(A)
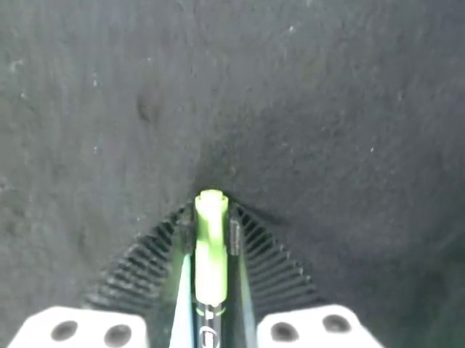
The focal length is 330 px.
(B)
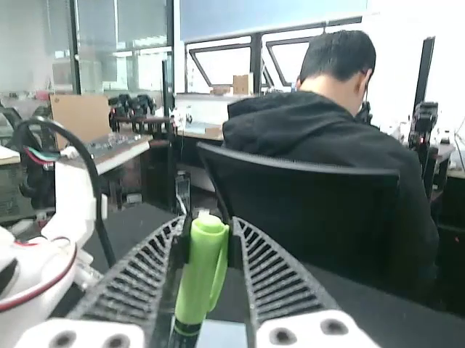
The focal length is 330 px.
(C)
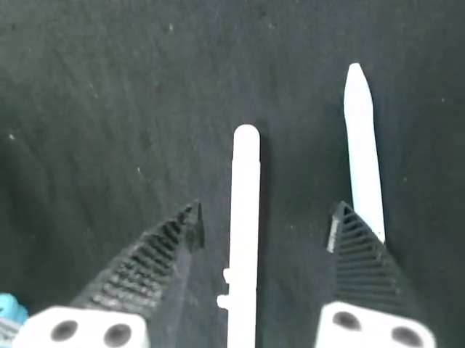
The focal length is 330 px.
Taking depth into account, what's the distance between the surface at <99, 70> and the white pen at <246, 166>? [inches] Around 3.3 inches.
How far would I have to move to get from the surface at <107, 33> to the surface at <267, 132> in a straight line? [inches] Around 3.5 inches.
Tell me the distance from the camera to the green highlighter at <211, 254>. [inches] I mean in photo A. Around 4.7 inches.
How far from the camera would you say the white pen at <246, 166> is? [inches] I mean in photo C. Around 5.8 inches.
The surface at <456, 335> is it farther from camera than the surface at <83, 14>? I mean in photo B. No.
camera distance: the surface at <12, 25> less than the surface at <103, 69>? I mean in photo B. Yes.
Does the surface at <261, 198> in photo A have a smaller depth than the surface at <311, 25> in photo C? Yes.
